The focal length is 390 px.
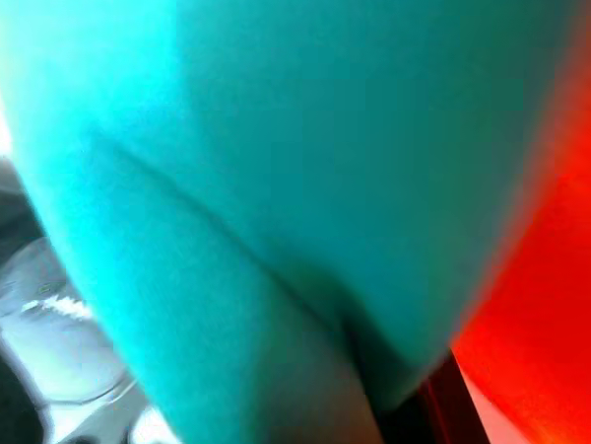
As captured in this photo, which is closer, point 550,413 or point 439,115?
point 439,115

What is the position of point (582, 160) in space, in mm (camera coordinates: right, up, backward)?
(102, 22, -136)

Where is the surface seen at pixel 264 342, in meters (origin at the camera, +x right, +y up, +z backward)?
(-0.004, -0.017, -0.056)

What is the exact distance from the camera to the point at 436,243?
0.266 feet

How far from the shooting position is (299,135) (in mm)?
71

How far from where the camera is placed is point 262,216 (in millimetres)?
70

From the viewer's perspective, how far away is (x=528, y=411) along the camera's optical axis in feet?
0.48

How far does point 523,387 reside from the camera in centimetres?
14.9

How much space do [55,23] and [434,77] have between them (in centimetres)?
7.9

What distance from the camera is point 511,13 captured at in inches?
3.36

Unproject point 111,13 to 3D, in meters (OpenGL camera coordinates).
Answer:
(-0.036, 0.041, -0.075)

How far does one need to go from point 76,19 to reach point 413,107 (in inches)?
2.77

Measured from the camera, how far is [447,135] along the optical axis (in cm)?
8.0

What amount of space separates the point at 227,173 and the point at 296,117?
1.6cm

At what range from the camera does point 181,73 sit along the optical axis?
72 mm

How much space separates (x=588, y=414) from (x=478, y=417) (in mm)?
101

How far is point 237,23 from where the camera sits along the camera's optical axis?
0.07 m

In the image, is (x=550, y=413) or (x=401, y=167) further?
(x=550, y=413)

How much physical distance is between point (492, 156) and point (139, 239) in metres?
0.09
